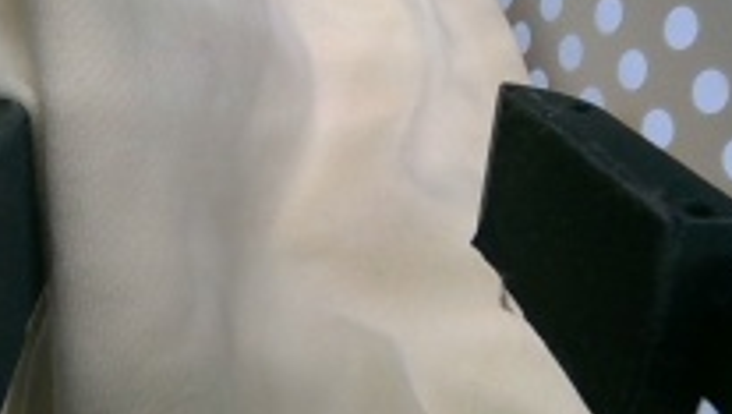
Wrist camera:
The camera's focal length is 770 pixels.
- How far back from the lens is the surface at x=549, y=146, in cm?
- 10 centimeters
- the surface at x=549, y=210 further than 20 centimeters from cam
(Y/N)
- N
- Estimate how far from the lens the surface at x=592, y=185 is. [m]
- 0.09 meters
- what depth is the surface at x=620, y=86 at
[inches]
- 7 inches
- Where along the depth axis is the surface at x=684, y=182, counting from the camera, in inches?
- 3 inches
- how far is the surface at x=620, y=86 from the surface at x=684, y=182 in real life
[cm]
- 10 centimeters
